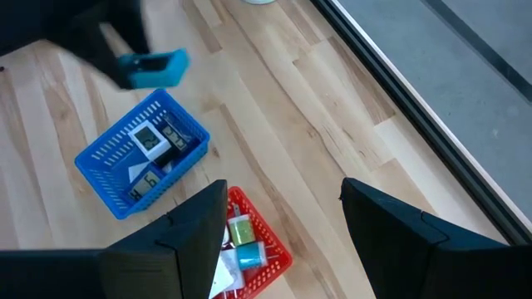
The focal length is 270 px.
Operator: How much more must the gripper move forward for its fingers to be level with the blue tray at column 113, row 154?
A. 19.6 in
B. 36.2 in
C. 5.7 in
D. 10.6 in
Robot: D
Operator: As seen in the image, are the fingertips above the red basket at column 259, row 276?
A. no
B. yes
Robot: B
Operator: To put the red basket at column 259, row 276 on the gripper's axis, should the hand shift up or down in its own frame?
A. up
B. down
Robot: B
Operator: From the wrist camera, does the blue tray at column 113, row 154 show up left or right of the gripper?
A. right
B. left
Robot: B
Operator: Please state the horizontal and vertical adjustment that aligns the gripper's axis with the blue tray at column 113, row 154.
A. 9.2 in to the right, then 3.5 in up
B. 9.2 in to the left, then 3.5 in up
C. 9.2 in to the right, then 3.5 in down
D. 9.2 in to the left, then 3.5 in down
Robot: D
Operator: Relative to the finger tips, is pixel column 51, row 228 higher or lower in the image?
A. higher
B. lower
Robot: B
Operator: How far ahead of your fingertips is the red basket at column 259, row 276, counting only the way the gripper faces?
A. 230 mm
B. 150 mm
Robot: B
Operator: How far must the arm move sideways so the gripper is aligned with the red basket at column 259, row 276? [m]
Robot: 0.018 m to the left.
